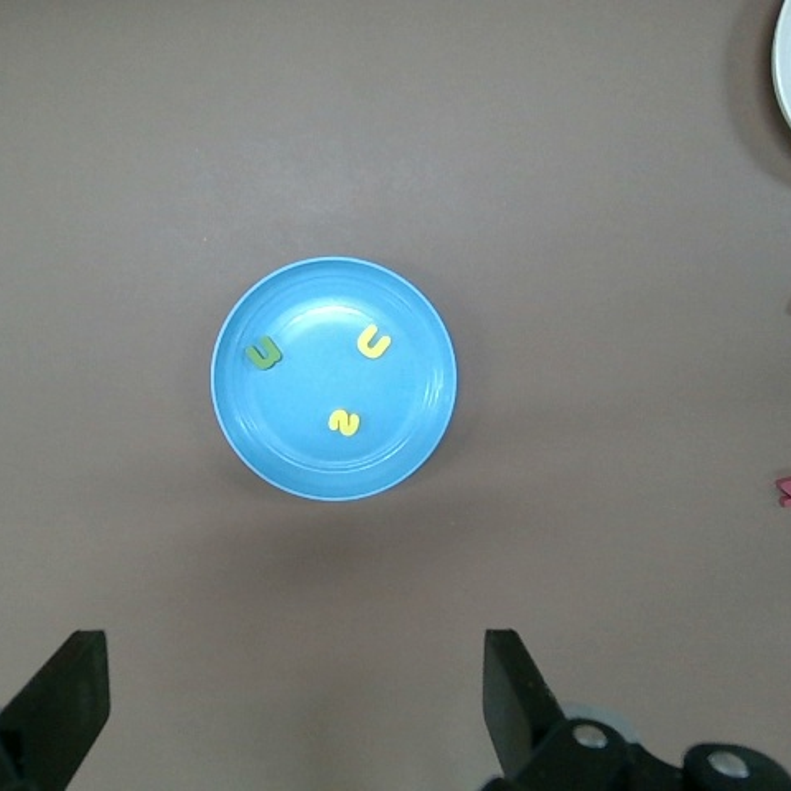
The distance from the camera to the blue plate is 21.0 inches.
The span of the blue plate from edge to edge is 7.7 inches.
